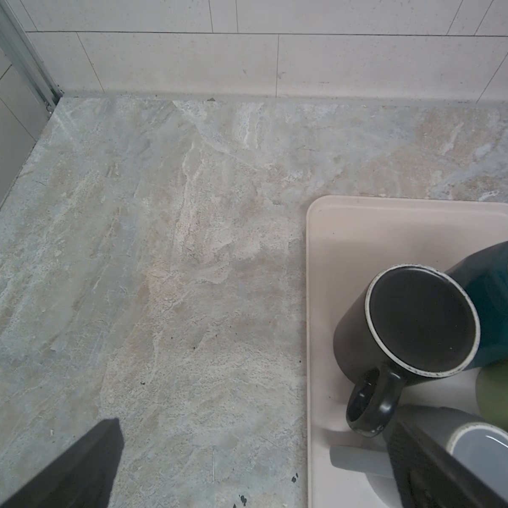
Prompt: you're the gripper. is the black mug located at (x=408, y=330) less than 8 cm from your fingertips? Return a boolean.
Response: False

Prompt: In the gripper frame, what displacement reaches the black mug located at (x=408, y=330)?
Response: Right: 10.5 cm; down: 3.8 cm; forward: 9.4 cm

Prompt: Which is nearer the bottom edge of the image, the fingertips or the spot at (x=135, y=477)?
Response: The spot at (x=135, y=477)

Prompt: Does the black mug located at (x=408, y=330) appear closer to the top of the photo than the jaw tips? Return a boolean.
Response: True

